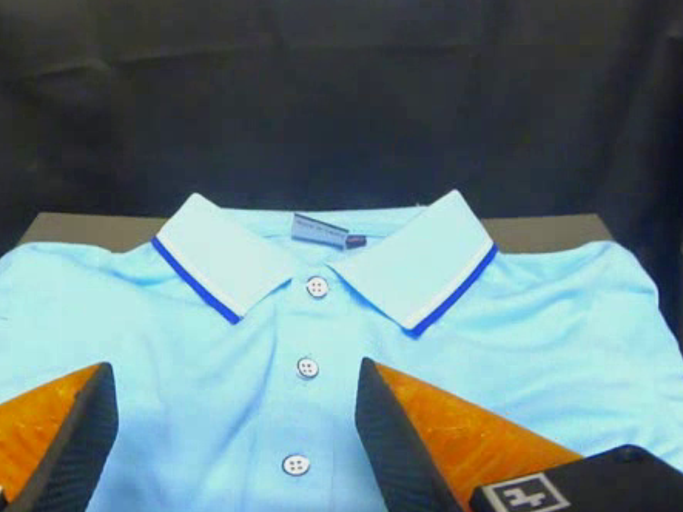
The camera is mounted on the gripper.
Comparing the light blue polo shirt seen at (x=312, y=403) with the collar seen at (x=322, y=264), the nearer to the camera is the light blue polo shirt.
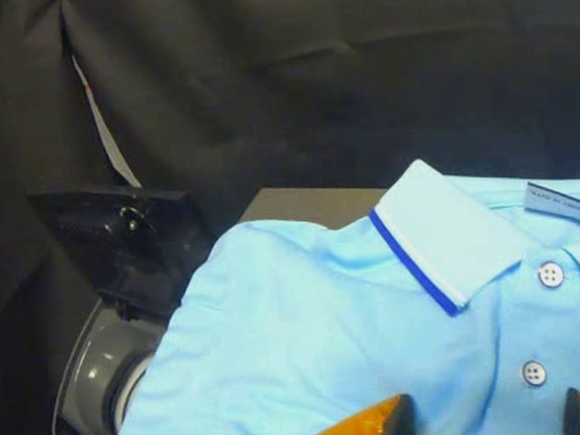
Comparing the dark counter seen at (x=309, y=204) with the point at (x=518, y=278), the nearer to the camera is the point at (x=518, y=278).
